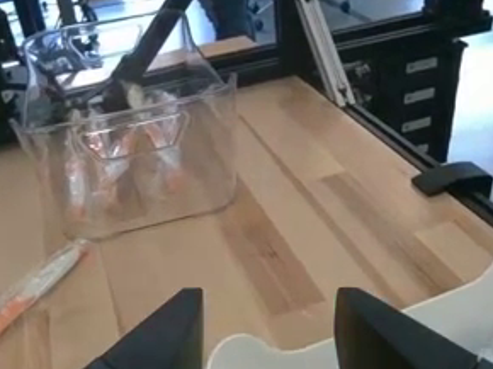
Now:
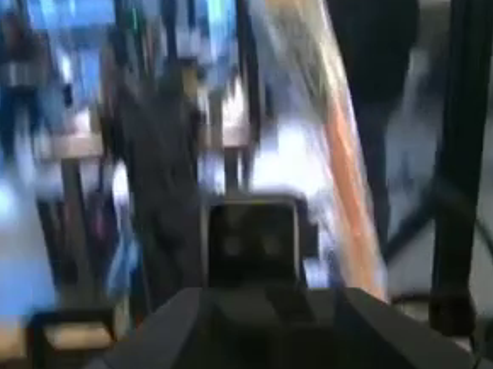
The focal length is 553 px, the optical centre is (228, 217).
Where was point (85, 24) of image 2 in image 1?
out of view
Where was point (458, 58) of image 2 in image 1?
out of view
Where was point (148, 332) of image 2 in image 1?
on the gripper
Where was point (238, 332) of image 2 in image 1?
moved
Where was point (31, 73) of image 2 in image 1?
out of view
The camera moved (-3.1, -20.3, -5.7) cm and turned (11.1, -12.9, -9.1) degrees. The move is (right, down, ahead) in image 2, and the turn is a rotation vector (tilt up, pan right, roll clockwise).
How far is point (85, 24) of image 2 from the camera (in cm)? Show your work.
Match in image 1: out of view, so can't triangulate
Depth by eye ≈ 406.3 cm
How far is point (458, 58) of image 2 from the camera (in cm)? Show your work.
Match in image 1: out of view, so can't triangulate
Depth by eye ≈ 57.6 cm
